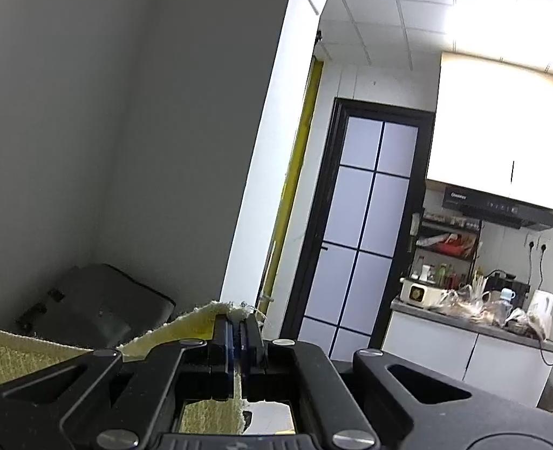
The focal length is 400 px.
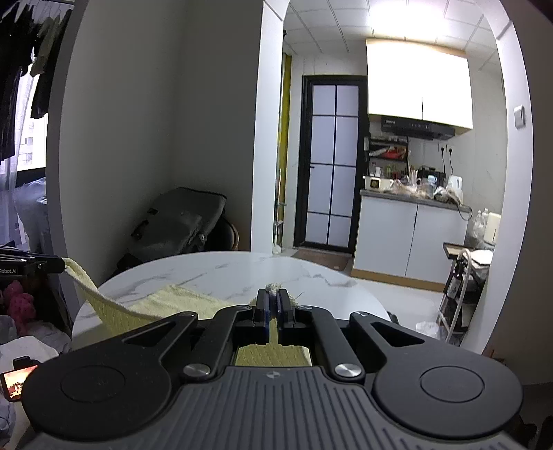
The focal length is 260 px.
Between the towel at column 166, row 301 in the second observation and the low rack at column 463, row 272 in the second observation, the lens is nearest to the towel.
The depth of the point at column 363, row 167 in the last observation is two hundred forty-three centimetres.
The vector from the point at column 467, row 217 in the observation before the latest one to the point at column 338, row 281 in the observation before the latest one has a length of ninety-eight centimetres.
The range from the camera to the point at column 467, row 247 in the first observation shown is two hundred twenty-seven centimetres.
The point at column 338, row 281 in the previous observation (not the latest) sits two hundred seventy-one centimetres from the camera.
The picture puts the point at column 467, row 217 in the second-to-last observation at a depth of two hundred thirty-two centimetres.
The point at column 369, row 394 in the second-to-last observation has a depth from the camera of eight centimetres.
